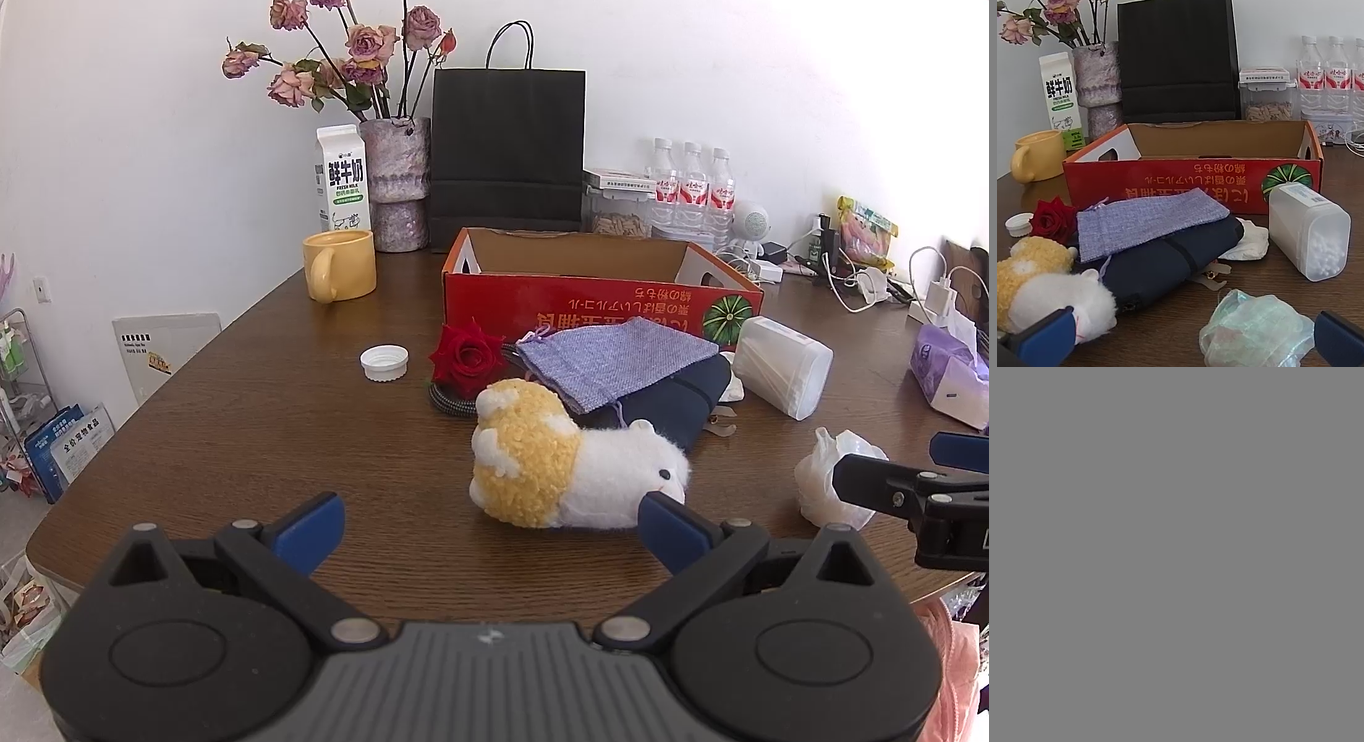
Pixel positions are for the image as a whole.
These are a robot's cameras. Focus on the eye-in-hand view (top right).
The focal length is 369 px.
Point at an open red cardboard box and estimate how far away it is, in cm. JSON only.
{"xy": [1196, 176], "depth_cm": 42.8}
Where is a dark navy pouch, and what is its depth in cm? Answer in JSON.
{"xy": [1166, 259], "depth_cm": 30.4}
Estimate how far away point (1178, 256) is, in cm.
30.7
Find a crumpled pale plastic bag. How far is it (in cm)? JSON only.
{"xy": [1255, 354], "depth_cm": 18.8}
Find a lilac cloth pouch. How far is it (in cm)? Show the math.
Pixel: (1145, 220)
Opposite edges: (1078, 237), (1207, 195)
Size in pixels = sqrt((1207 - 1078)^2 + (237 - 195)^2) = 136 px
True size ≈ 14.2 cm
Depth = focal length * true size / size in pixels = 369 * 14.2 / 136 = 38.5 cm
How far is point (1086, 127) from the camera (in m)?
0.914
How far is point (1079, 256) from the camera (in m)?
0.337
